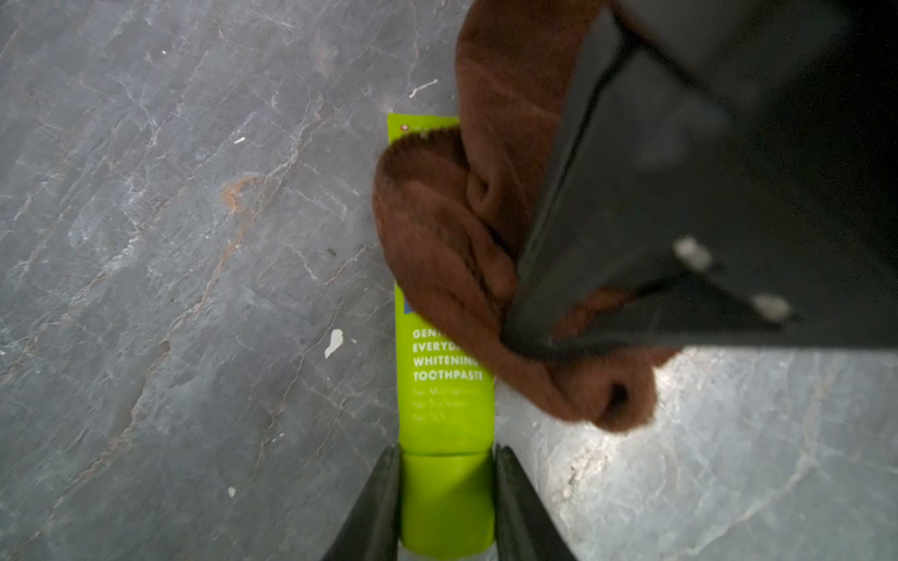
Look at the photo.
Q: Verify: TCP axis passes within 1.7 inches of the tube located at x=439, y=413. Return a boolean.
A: True
